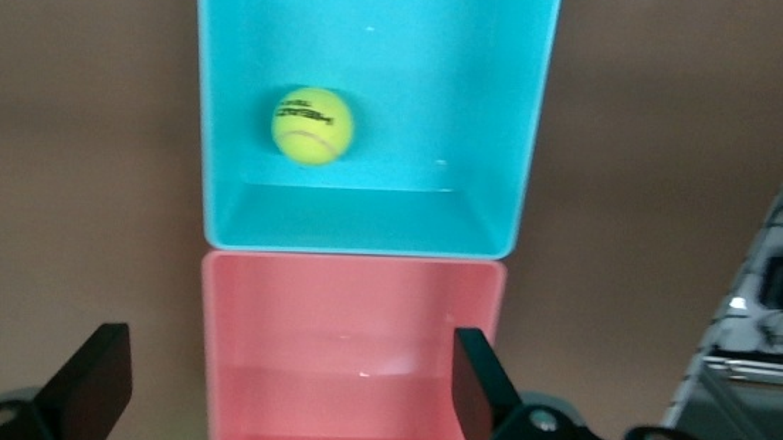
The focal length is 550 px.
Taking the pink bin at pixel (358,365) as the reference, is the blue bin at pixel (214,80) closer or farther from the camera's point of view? closer
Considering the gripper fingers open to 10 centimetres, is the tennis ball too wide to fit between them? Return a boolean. false
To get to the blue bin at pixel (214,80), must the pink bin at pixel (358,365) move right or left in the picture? left
